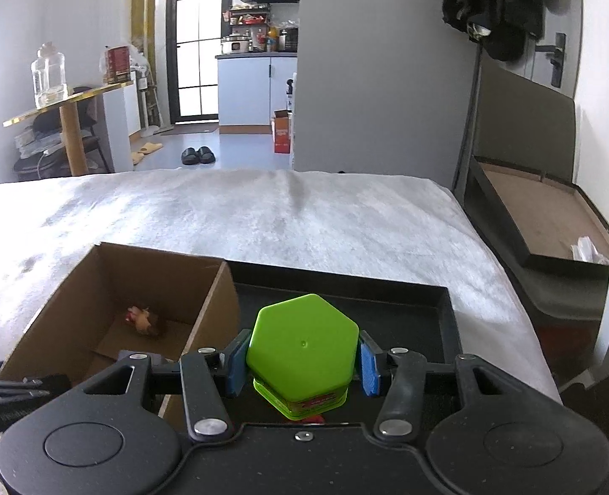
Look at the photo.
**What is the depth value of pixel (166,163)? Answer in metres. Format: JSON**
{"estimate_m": 2.02}

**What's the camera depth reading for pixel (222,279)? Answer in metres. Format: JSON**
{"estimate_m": 0.25}

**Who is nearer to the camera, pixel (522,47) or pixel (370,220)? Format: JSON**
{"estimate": "pixel (370,220)"}

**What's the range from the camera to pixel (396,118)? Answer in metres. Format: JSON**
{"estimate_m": 1.44}

